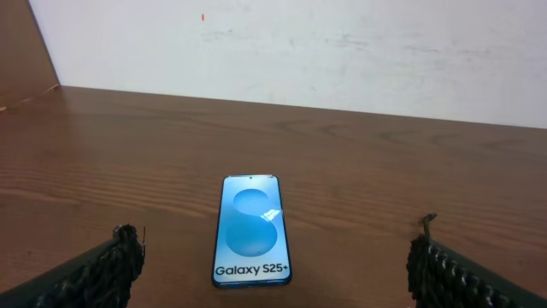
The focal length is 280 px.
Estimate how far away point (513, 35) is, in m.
0.512
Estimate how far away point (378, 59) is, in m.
0.545
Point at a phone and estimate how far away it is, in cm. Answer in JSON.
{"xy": [251, 261], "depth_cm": 27.0}
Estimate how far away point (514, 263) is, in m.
0.295
